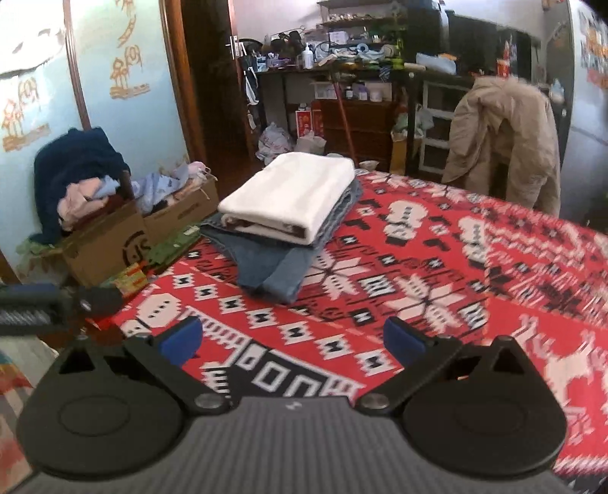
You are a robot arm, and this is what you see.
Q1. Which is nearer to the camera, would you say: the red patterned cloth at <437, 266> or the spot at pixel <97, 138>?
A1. the red patterned cloth at <437, 266>

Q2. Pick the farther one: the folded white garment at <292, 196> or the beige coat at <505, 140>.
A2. I'd go with the beige coat.

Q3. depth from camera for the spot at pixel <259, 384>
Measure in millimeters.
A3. Estimated at 244mm.

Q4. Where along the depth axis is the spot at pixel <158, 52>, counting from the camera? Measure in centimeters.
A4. The depth is 121.9cm.

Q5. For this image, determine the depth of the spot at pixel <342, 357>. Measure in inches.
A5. The spot at pixel <342, 357> sits about 10.3in away.

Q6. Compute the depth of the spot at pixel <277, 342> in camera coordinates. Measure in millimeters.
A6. I'd estimate 283mm.

